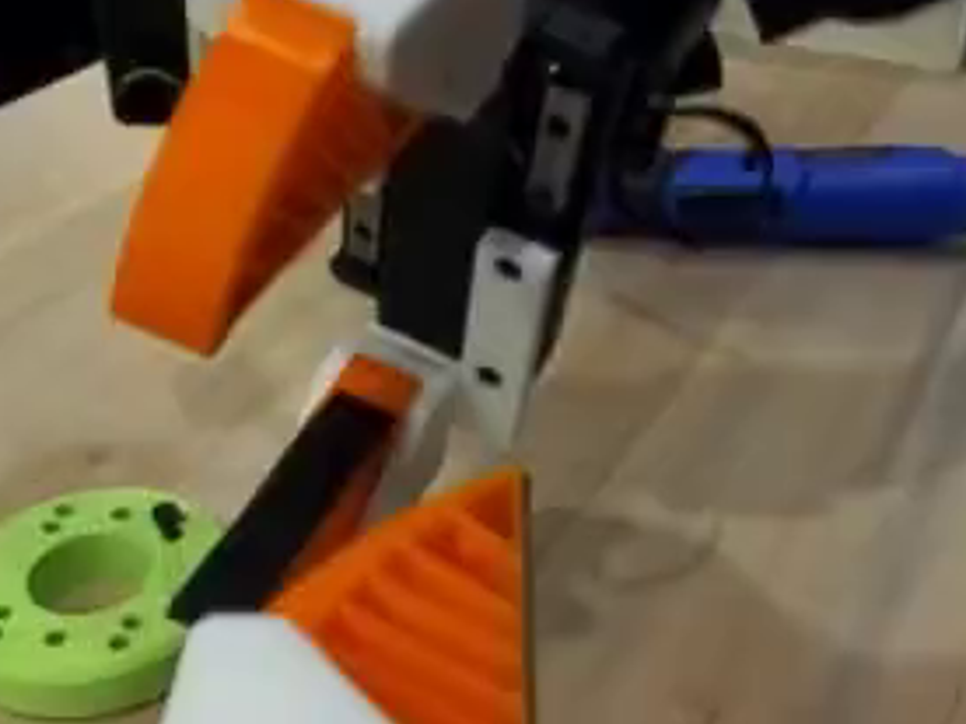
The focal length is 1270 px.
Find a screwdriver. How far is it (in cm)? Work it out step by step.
Position in the image: (803, 197)
Edges: (822, 148), (822, 243)
Size in pixels = 243 − 148 = 95 px
True size ≈ 4.4 cm
Distance from the camera = focal length × true size / size in pixels = 1270 × 4.4 / 95 = 58.8 cm
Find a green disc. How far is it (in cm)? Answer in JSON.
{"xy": [64, 638], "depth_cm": 38.1}
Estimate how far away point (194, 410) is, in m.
0.503
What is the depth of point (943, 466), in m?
0.480
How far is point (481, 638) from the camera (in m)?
0.166
